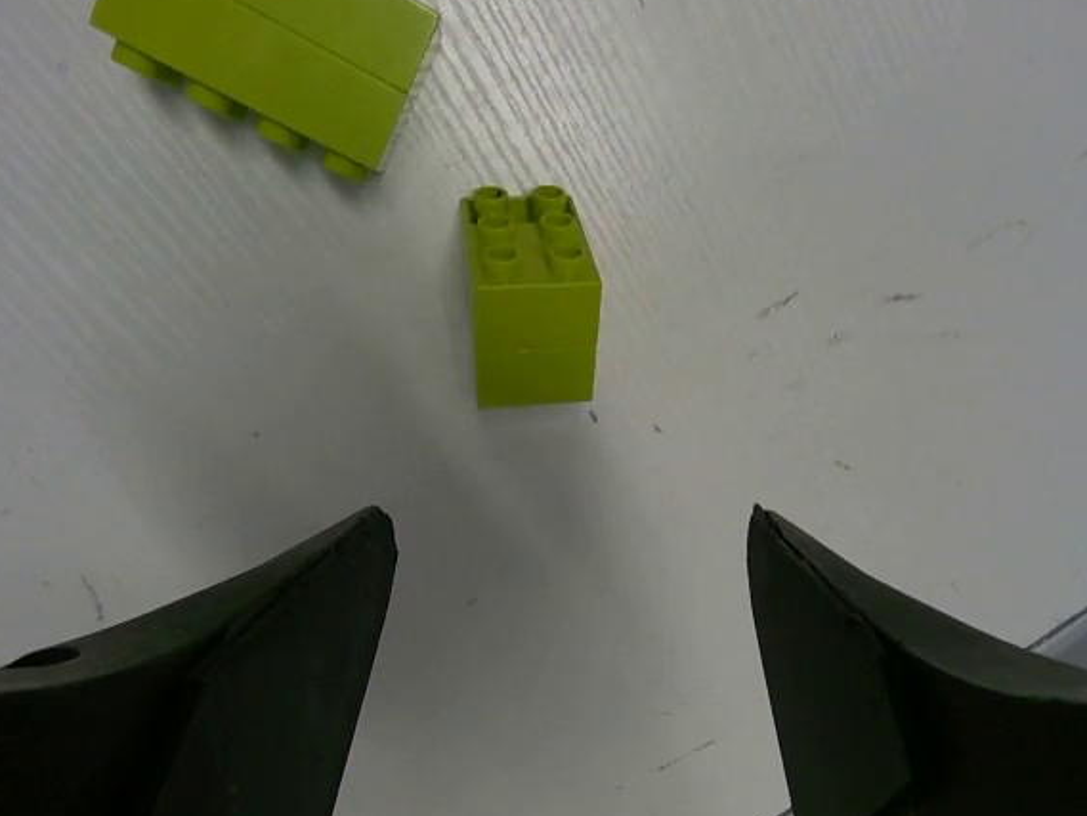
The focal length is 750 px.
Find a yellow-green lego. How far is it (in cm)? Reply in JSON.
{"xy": [533, 276], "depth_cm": 18.3}
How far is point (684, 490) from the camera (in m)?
0.257
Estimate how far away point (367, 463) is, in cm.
23.2
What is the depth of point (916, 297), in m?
0.251
